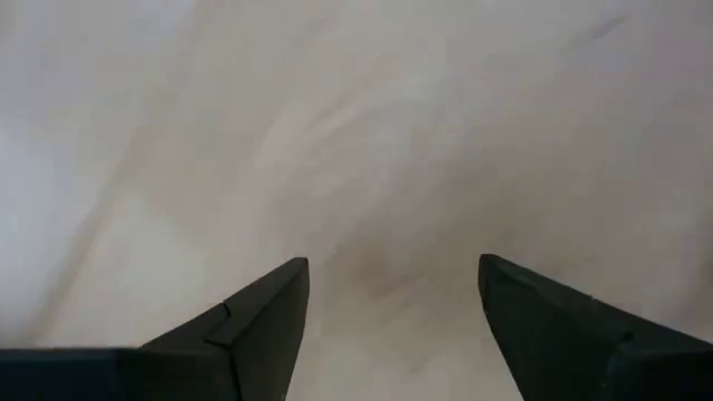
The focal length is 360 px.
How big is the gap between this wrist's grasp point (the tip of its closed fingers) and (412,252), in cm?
1.6

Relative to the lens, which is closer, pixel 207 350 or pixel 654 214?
pixel 207 350

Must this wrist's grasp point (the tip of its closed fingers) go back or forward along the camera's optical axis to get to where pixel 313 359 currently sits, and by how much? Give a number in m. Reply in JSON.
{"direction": "forward", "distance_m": 0.025}

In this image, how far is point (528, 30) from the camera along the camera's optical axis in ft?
0.363

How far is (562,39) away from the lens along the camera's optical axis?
109 millimetres

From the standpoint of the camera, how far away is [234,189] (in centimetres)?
13.8

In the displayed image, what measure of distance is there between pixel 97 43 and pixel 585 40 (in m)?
0.182

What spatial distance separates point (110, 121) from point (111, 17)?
4.2 cm

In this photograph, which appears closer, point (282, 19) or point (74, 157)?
point (282, 19)

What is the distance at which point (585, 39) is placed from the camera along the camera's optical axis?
10.7cm

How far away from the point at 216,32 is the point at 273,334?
11.6 centimetres

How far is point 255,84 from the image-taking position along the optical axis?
0.436 feet

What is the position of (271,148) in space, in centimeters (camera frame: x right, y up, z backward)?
(-3.3, 2.0, -13.3)

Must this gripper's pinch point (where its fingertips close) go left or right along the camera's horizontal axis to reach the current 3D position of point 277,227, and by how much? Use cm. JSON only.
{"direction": "left", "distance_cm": 4.0}

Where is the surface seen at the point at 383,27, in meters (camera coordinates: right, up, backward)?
(0.008, 0.060, -0.121)

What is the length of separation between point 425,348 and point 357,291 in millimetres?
30

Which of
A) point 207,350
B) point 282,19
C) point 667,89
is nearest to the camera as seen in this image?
point 207,350

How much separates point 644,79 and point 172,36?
0.163 metres

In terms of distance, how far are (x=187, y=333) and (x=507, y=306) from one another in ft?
0.235

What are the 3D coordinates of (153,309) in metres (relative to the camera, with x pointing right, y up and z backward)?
(-0.086, -0.044, -0.150)

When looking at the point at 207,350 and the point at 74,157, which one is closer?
the point at 207,350

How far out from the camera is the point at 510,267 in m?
0.093

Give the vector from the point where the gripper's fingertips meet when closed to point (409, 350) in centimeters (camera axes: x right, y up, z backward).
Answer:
(0.7, -3.2, -1.6)

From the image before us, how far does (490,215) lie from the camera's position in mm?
116

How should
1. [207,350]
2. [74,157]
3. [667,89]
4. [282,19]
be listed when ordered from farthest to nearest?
1. [74,157]
2. [282,19]
3. [667,89]
4. [207,350]

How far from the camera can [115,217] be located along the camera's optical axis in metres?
0.152

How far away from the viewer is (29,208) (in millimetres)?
163
